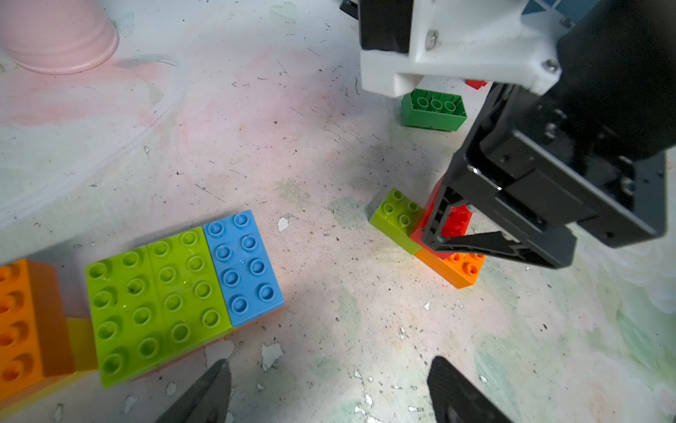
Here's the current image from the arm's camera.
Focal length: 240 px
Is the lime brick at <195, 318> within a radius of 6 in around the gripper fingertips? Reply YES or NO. YES.
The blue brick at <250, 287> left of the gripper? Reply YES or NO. YES.
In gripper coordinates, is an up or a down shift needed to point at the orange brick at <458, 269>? Move down.
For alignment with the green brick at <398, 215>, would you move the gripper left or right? That's right.
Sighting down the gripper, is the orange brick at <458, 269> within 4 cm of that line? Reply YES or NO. NO.
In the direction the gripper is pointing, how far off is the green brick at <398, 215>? 11.7 cm in the pointing direction.
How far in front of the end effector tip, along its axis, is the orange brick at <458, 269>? 9.2 cm in the pointing direction.
